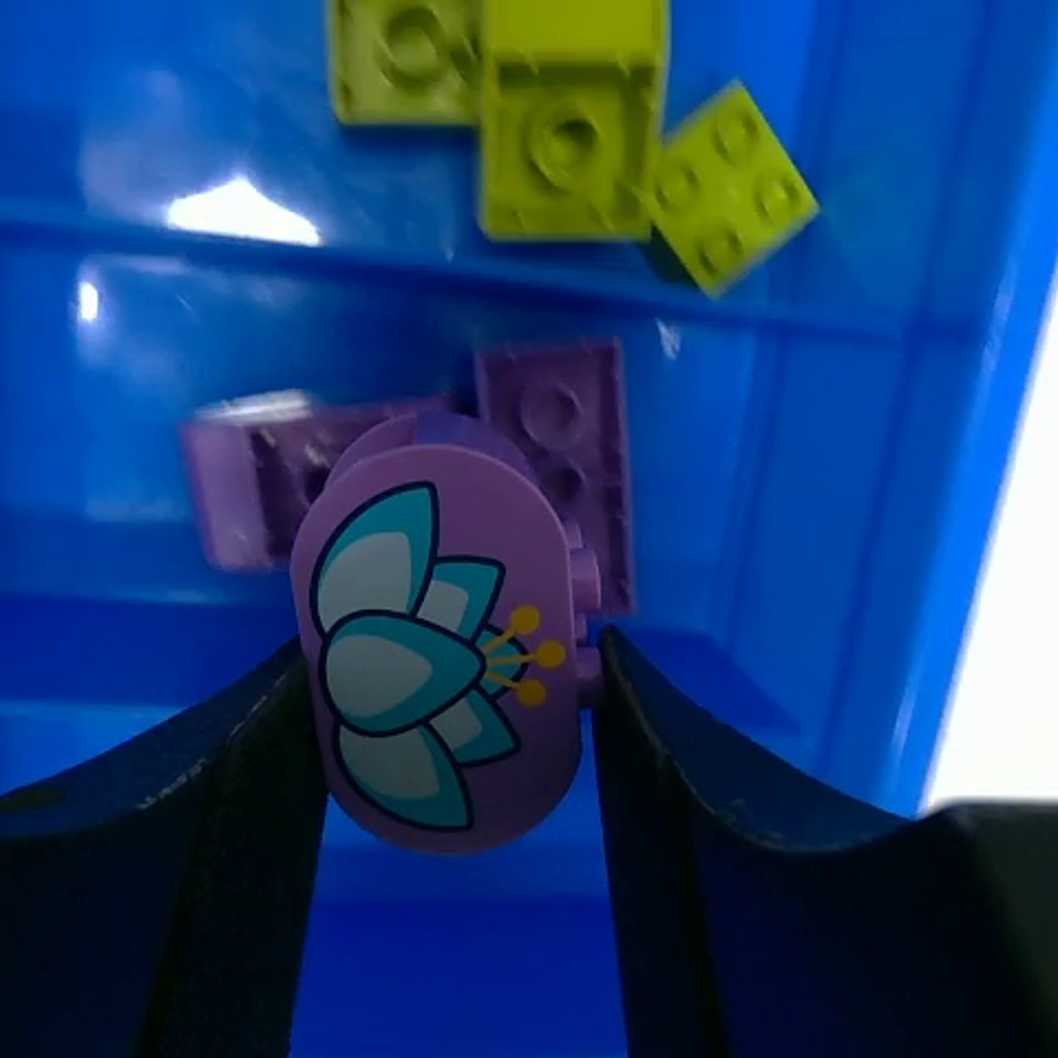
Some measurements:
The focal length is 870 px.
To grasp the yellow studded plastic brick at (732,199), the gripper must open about 3.1 centimeters.
